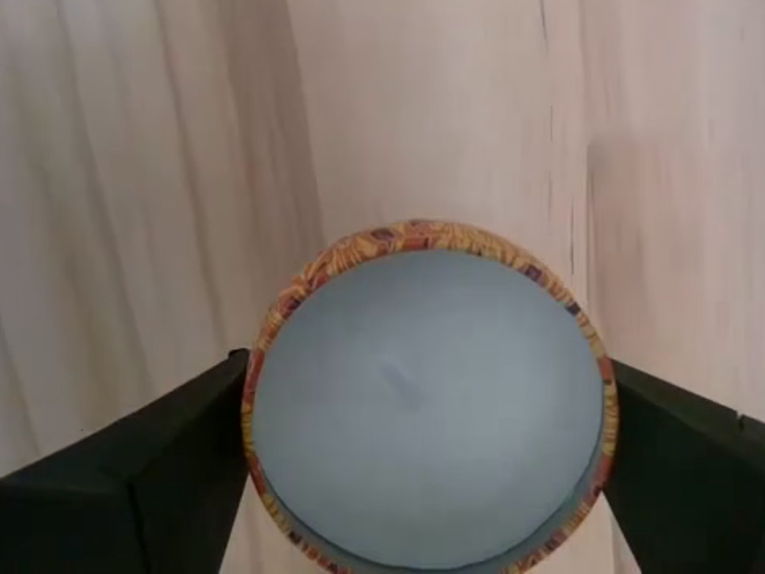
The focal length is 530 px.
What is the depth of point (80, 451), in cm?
6.5
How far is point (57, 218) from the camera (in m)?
0.22
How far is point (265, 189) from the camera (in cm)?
21.6
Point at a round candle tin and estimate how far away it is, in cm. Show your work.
Position in the image: (427, 394)
Edge pixels: (244, 396), (616, 396)
Apparent size = 616 - 244 = 372 px
Physical size ≈ 6.2 cm
Distance = focal length * physical size / apparent size = 530 * 6.2 / 372 = 8.8 cm
